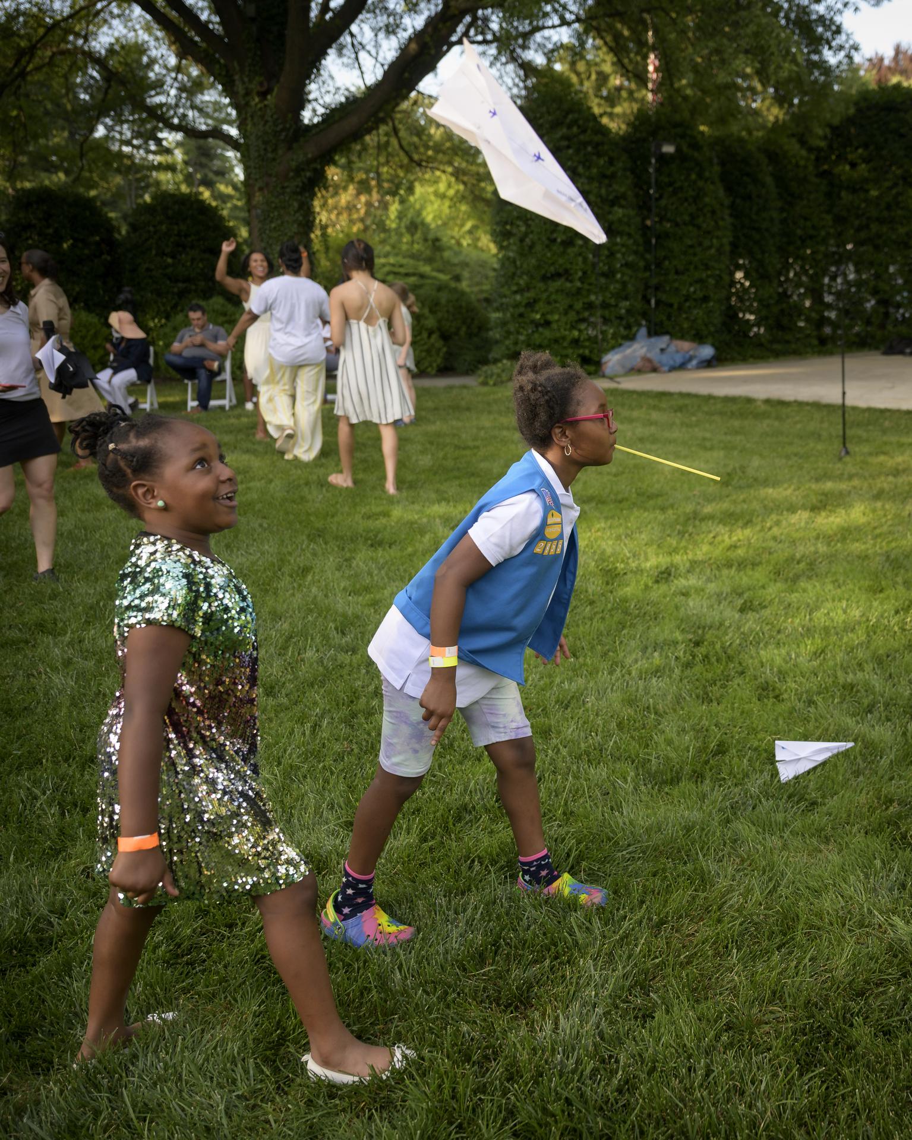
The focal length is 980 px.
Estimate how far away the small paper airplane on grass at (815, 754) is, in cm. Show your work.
Edges: (774, 744), (853, 745)
Real size: about 27.6 cm
Size in pixels = sqrt((853 - 774)^2 + (745 - 744)^2) = 79 px
Depth = focal length * real size / size in pixels = 980 * 27.6 / 79 = 342.4 cm
